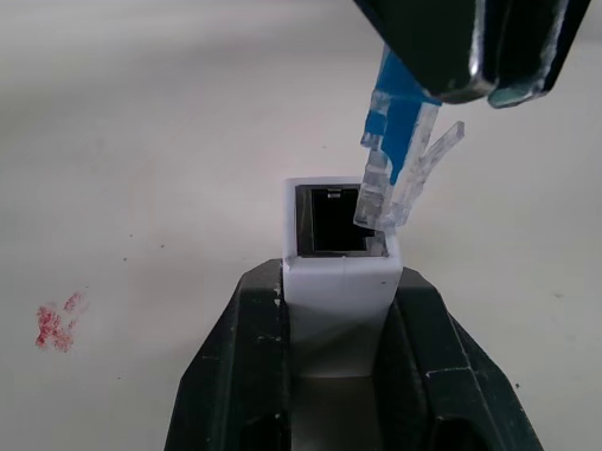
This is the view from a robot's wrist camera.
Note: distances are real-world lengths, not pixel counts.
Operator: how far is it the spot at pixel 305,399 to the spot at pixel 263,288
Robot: Approximately 2.5 centimeters.
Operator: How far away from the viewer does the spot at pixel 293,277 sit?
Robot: Close to 7.1 centimeters.
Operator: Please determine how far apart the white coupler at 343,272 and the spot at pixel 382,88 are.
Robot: Around 2.7 centimeters, point to point.
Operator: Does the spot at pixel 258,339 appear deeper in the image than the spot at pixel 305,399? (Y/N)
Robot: N
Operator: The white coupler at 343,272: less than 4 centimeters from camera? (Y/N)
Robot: N
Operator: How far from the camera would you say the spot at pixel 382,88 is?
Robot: It's 6.2 centimeters away.
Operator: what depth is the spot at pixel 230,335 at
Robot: Roughly 6.8 centimeters from the viewpoint.
